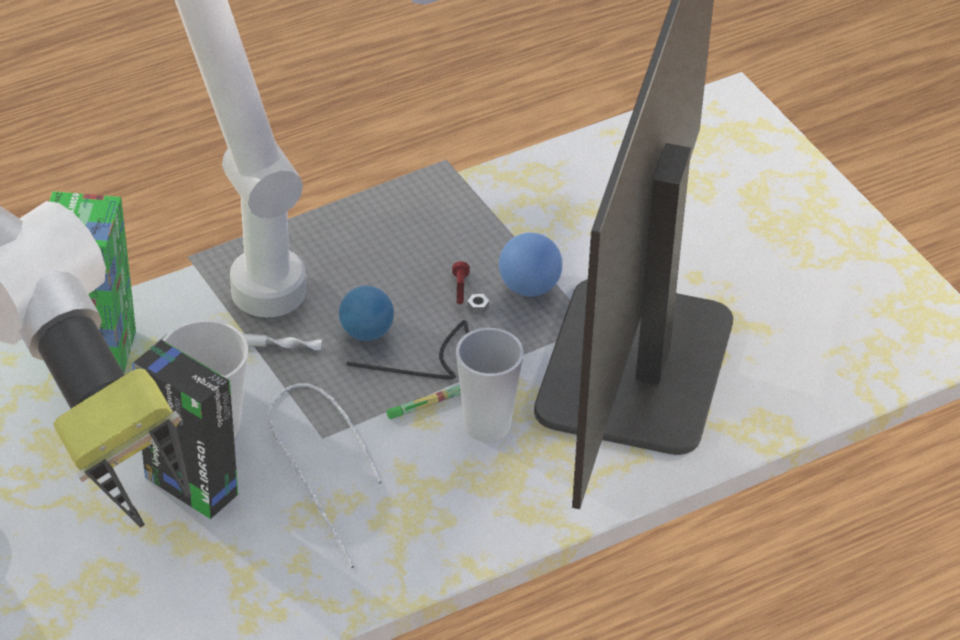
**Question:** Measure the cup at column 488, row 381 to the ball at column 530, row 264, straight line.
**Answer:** 0.21 metres

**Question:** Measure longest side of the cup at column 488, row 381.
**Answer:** 0.11 metres

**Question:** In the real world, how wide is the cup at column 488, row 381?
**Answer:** 0.06 metres

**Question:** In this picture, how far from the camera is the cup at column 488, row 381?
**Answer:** 2.39 metres

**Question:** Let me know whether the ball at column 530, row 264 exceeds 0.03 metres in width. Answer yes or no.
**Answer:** yes

